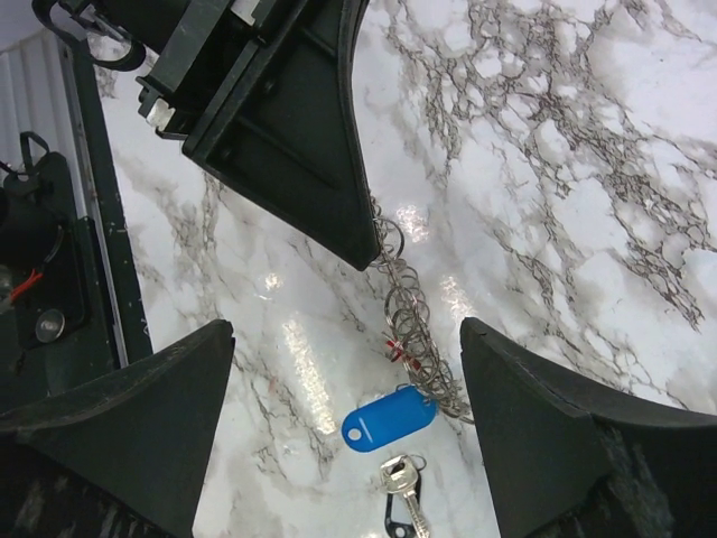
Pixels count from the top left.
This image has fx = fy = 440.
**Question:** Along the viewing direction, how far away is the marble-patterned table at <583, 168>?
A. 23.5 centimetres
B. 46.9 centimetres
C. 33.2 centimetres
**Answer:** C.

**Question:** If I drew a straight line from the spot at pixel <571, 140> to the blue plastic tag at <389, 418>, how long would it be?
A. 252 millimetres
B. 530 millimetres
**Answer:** A.

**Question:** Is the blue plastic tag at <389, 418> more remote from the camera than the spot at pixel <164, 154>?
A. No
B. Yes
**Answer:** A.

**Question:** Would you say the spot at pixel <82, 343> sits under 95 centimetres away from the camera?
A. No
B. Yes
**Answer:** B.

